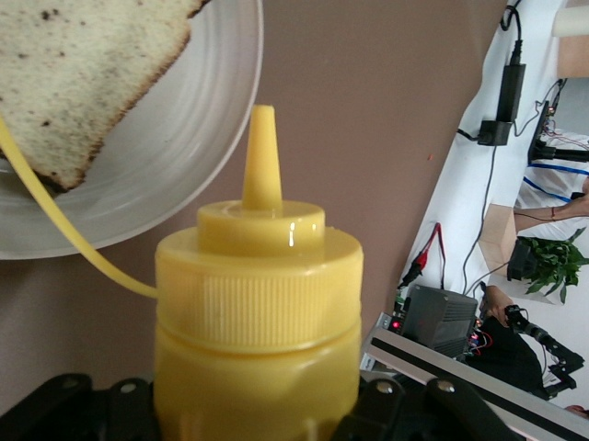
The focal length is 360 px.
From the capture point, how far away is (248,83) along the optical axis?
7.81 inches

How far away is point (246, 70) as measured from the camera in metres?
0.197

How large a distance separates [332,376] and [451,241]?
645 millimetres

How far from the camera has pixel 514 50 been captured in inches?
26.09

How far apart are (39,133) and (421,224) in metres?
0.481

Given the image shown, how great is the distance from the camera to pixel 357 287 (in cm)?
9.6

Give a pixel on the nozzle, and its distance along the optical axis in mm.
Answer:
[260,157], 97 mm

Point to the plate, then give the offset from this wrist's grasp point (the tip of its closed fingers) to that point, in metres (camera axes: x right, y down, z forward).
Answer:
(198,138), offset (-0.042, -0.105, 0.028)

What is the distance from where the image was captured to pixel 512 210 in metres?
0.832

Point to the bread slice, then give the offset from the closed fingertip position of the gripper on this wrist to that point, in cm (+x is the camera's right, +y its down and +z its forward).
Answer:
[79, 78], offset (-7.6, -11.7, -2.2)

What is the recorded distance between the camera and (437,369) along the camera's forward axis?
39.9 cm

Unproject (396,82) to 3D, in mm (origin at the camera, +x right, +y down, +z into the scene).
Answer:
(103, -146, 368)

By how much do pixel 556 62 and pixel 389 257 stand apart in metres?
1.078

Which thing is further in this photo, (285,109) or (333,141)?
(333,141)

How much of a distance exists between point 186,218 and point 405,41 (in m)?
0.295

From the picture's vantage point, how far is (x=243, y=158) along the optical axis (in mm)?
238

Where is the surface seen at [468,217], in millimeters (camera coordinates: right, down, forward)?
(351, -10, 724)

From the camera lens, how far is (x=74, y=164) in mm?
147

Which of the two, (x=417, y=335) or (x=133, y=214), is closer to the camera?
(x=133, y=214)

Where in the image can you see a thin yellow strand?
(65, 230)

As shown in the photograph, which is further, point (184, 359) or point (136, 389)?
point (136, 389)

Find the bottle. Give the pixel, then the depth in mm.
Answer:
(259,303), 77 mm
